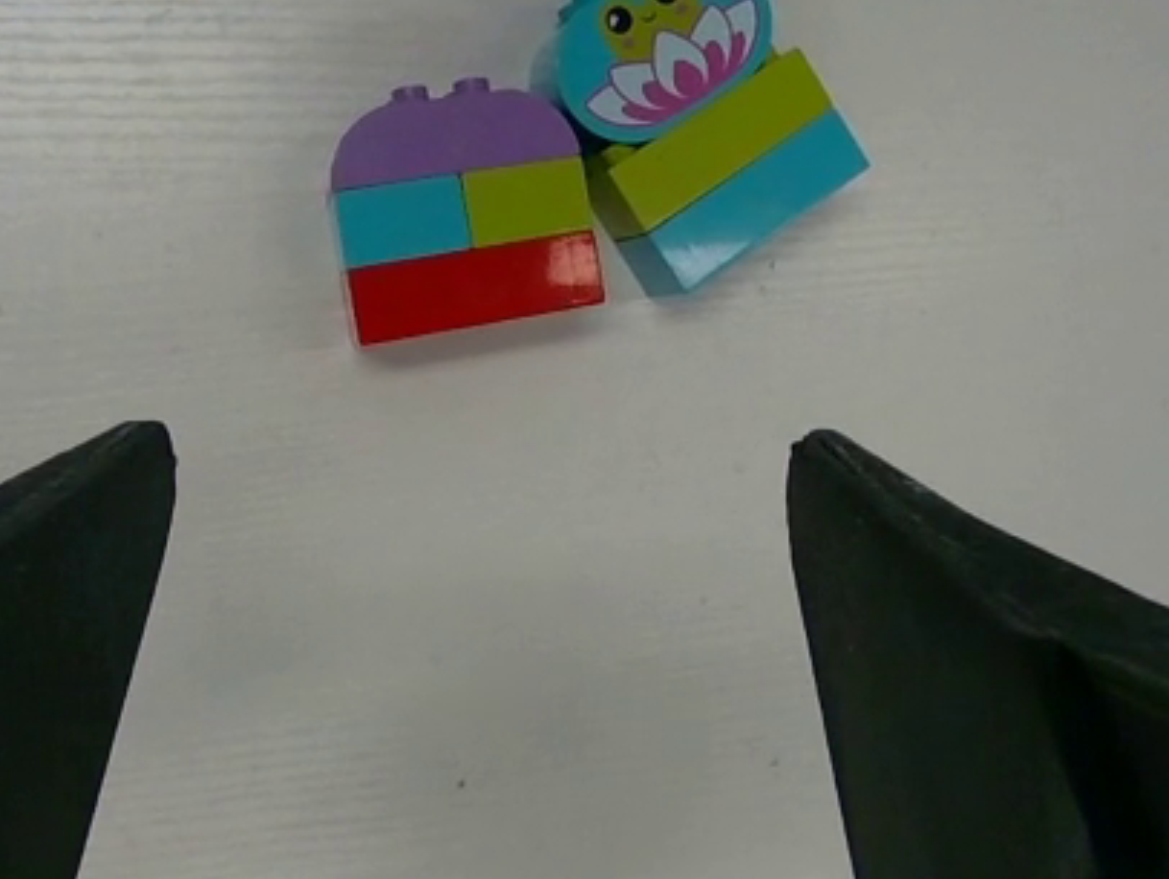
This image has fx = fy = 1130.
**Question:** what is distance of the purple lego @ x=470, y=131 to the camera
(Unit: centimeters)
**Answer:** Roughly 27.8 centimeters from the viewpoint.

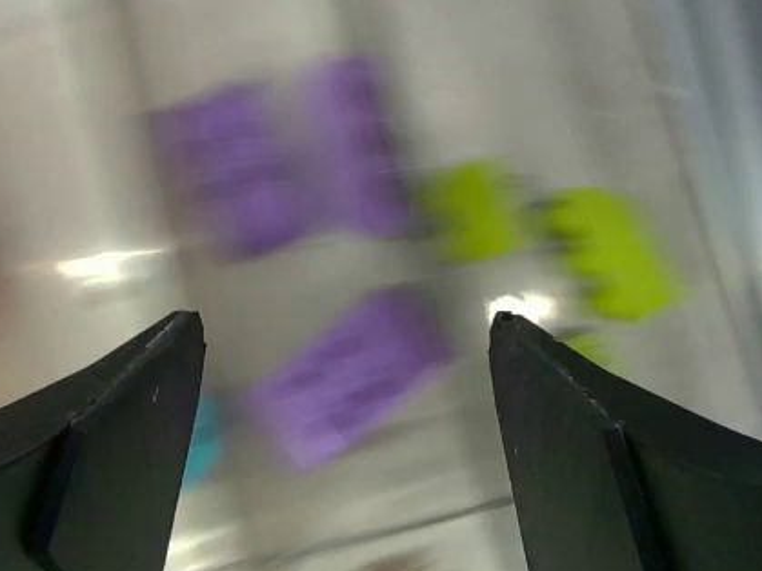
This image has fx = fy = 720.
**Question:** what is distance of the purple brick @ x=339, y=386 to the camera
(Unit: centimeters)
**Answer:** Roughly 22.4 centimeters from the viewpoint.

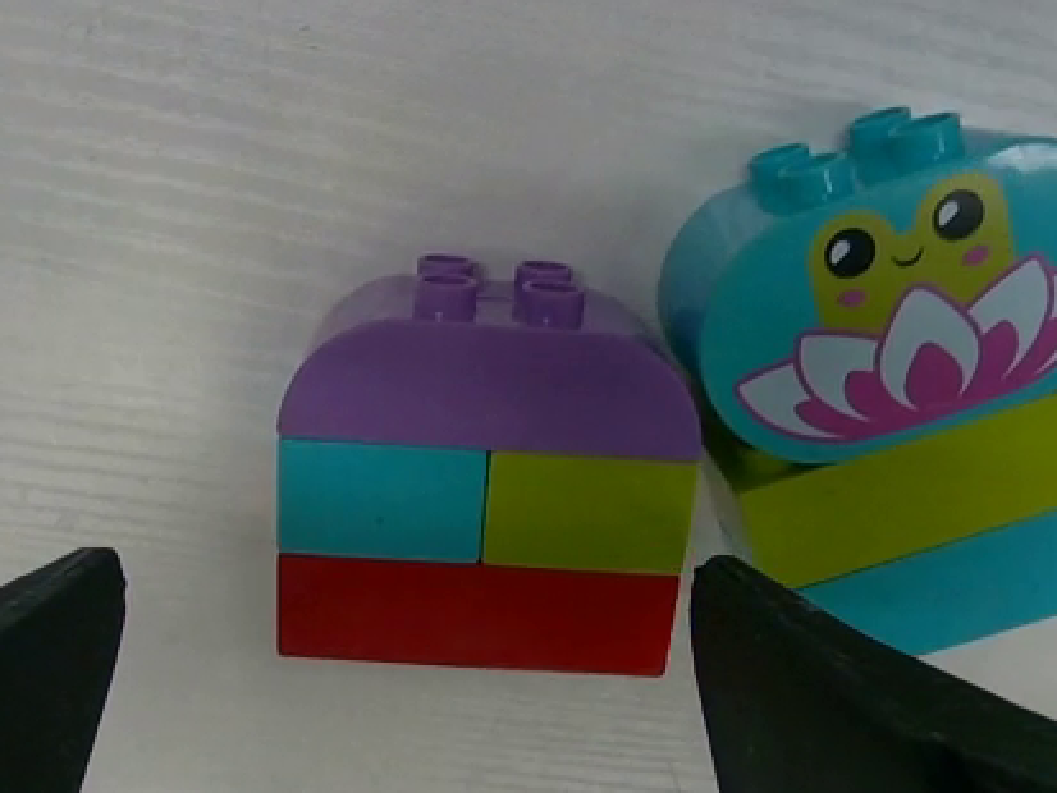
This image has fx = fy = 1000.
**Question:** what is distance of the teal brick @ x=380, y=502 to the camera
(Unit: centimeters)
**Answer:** Roughly 15.0 centimeters from the viewpoint.

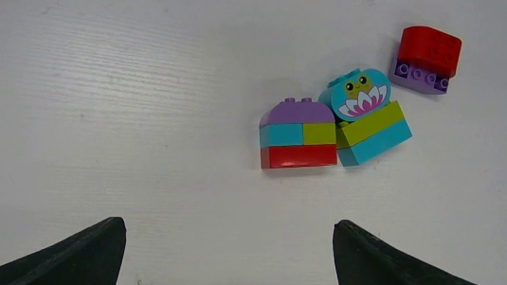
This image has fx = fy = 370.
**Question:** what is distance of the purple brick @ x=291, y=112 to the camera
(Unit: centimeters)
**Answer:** Roughly 32.2 centimeters from the viewpoint.

